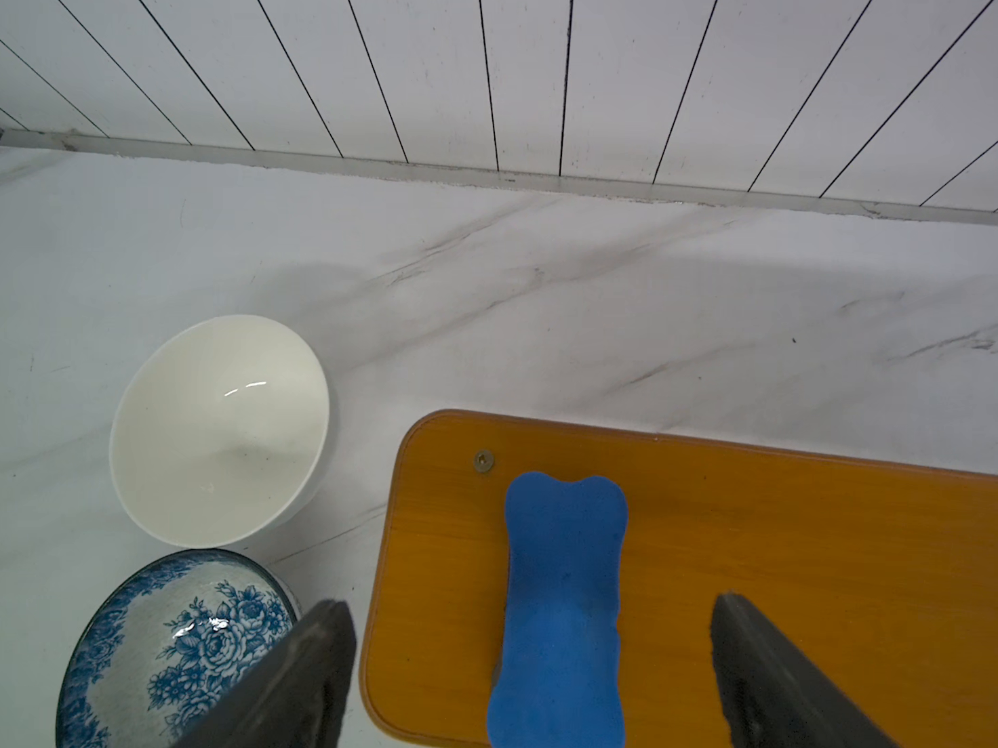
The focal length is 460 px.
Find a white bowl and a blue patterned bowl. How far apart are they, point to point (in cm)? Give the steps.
White bowl: at (219, 427), depth ≈ 29.8 cm
Blue patterned bowl: at (175, 654), depth ≈ 26.0 cm
Gap in the image plane ≈ 11.6 cm
Depth gap = 29.8 - 26.0 = 3.8 cm
Distance = sqrt(gap in the image plane^2 + depth gap^2) = sqrt(11.6^2 + 3.8^2) = 12.2 cm
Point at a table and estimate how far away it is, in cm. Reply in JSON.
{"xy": [618, 301], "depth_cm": 33.0}
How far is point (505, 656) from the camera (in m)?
0.127
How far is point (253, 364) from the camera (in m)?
0.286
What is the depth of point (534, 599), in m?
0.130
